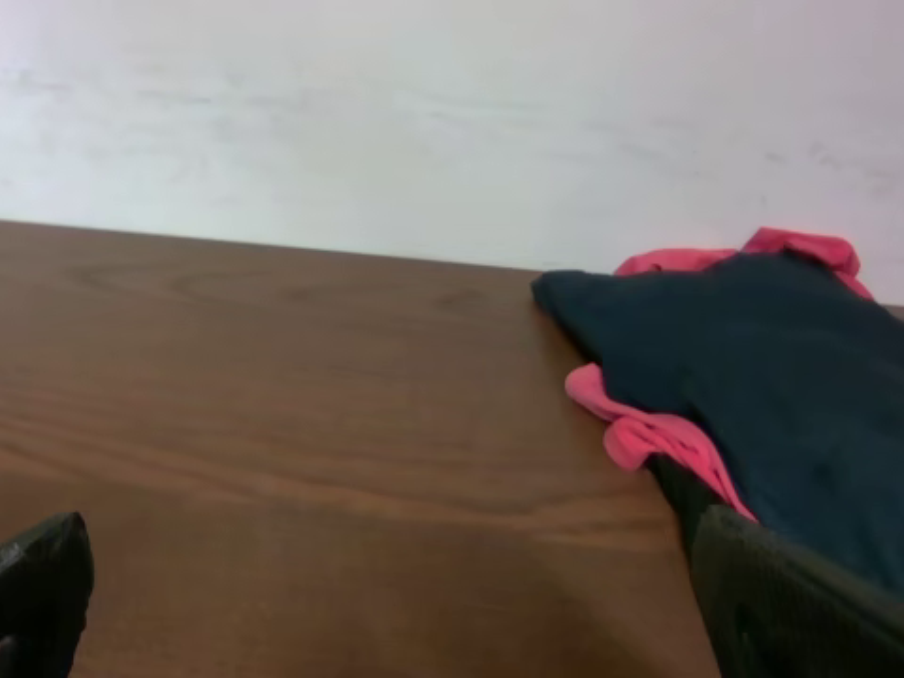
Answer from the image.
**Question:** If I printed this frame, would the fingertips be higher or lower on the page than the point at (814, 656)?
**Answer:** Higher

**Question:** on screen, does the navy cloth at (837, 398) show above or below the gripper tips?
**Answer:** Above

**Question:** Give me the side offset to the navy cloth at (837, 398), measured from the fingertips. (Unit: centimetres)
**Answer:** 26.5 centimetres to the right

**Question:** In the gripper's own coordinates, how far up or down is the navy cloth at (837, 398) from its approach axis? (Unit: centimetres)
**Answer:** 11.1 centimetres down

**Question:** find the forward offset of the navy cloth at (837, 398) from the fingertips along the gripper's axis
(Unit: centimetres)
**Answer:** Around 24.0 centimetres

